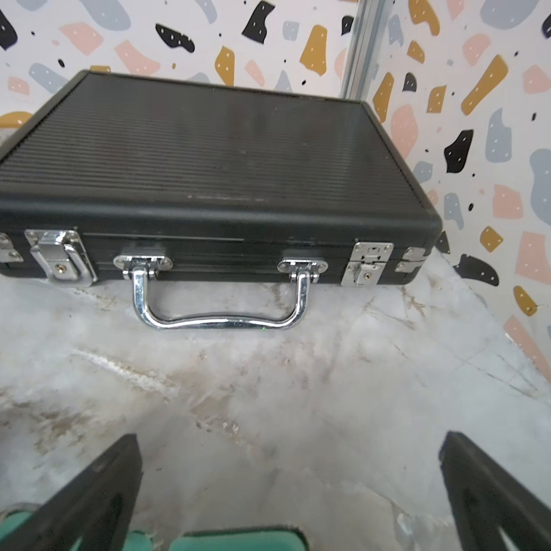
Operator: the move, not forward, that aims the claw at the black case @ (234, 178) in meters? Use signs: + is right and down.
Robot: [-0.042, -0.048]
Operator: The black case: still ahead of the fingertips after they advance 0.3 m in the direction they face?
Robot: No
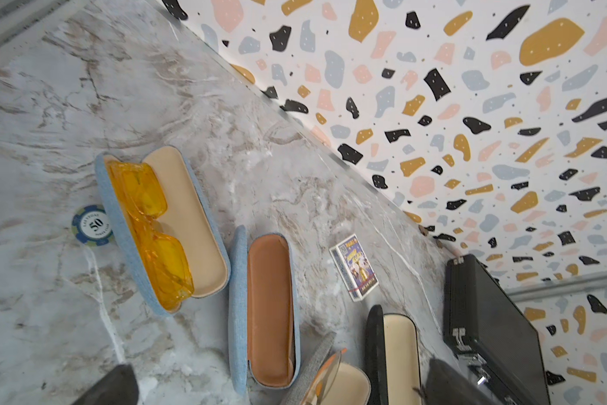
Operator: The blue case @ (114, 210): still ahead of the fingertips after they advance 0.4 m in the direction they face?
Robot: No
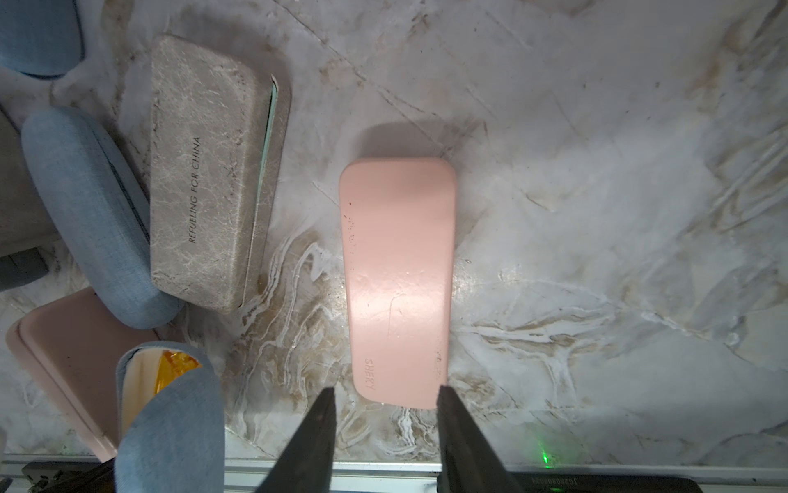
Operator: The light blue fabric case @ (94, 201): still ahead of the fingertips after they advance 0.05 m in the direction they face?
Robot: Yes
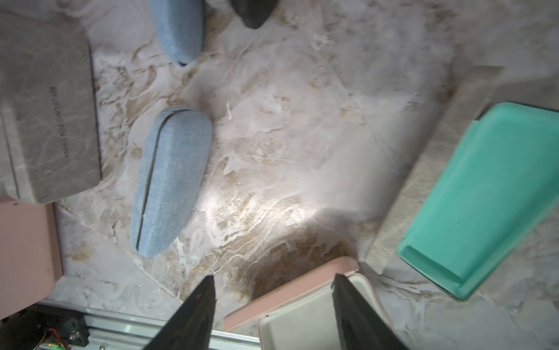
Operator: The grey case @ (49, 147): still ahead of the fingertips after they advance 0.2 m in the direction they face?
Robot: No
